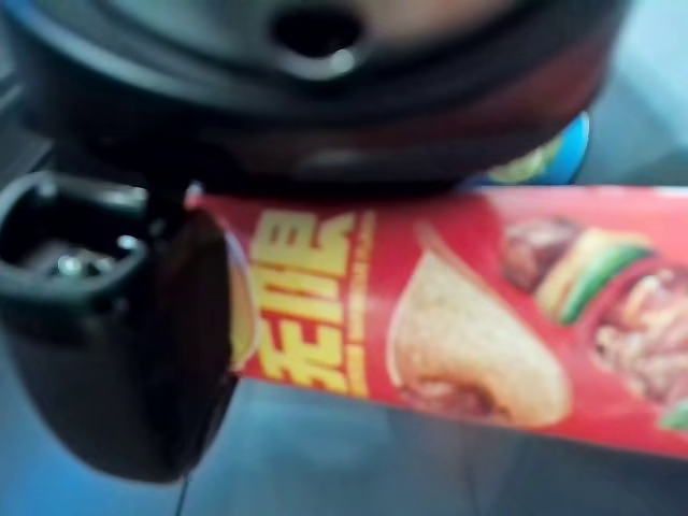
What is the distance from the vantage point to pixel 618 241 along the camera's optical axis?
0.063 metres

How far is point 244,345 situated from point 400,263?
0.145 feet

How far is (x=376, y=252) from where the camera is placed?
7.2 cm

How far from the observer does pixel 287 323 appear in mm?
78

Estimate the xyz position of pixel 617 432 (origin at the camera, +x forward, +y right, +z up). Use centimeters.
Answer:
(7.2, 6.1, -3.6)

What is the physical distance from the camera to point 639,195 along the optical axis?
68mm

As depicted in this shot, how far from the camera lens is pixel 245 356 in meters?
0.084

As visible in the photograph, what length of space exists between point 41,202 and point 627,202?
0.116 meters

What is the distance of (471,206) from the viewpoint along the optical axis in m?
0.073

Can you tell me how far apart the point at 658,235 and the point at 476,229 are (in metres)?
0.034

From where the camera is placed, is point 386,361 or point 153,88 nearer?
point 153,88

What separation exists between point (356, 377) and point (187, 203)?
0.055m

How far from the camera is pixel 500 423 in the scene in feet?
0.248

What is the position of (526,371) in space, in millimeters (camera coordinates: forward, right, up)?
(71, 40, -22)

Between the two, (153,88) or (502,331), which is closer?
(153,88)

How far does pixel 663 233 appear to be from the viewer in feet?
0.208

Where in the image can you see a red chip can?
(484, 324)
